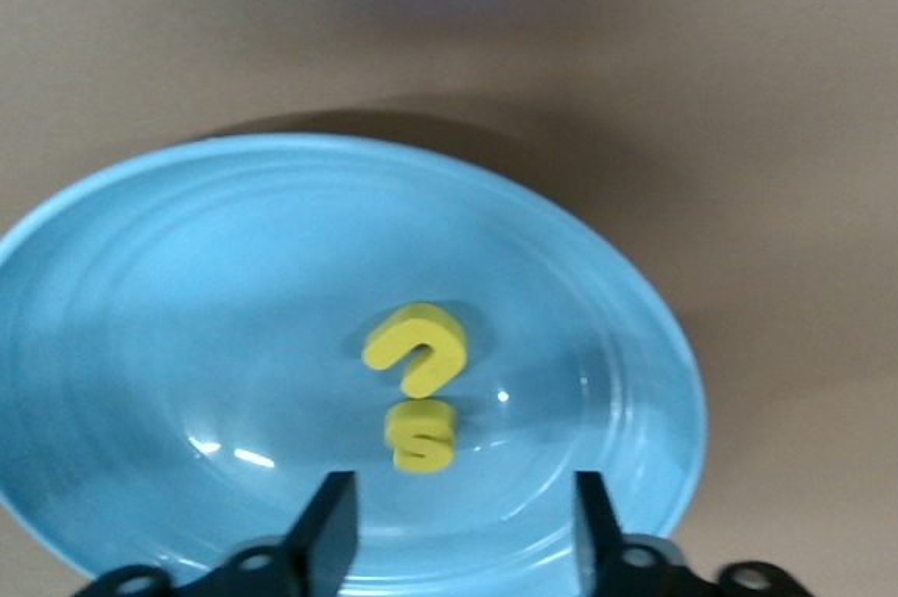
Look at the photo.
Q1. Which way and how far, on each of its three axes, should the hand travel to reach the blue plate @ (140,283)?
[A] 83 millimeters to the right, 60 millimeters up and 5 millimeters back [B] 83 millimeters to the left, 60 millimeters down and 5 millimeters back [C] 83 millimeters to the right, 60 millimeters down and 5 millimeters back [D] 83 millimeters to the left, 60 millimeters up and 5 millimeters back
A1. [D]

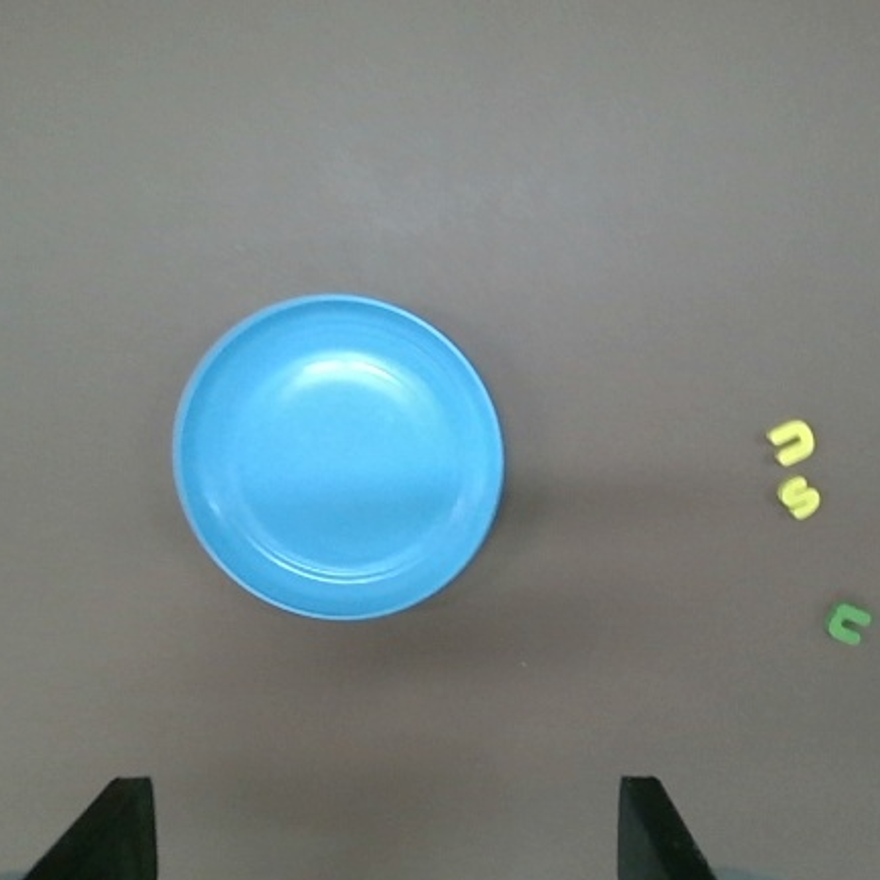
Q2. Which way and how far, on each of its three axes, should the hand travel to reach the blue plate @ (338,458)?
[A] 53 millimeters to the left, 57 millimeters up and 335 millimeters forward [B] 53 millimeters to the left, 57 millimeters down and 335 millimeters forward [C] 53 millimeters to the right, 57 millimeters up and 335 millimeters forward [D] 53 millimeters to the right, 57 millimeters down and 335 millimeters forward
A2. [A]

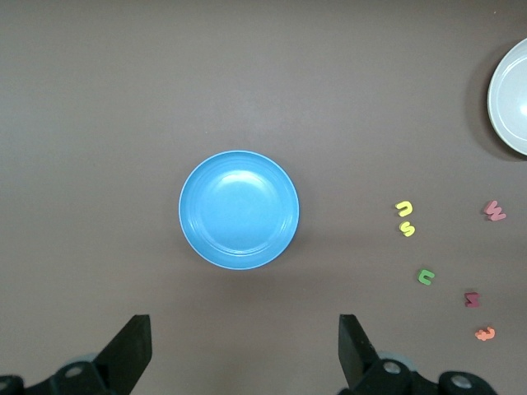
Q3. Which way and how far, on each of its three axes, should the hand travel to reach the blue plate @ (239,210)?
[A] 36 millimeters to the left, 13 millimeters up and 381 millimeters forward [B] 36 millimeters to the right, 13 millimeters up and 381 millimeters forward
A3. [A]

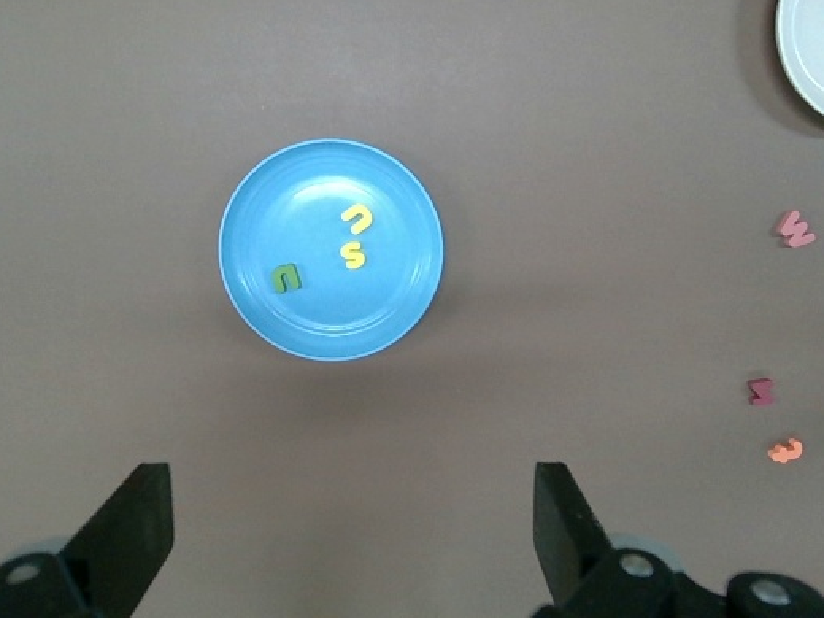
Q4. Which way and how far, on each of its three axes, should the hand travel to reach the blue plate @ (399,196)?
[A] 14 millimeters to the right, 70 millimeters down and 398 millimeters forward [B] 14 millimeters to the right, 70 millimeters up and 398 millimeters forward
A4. [B]

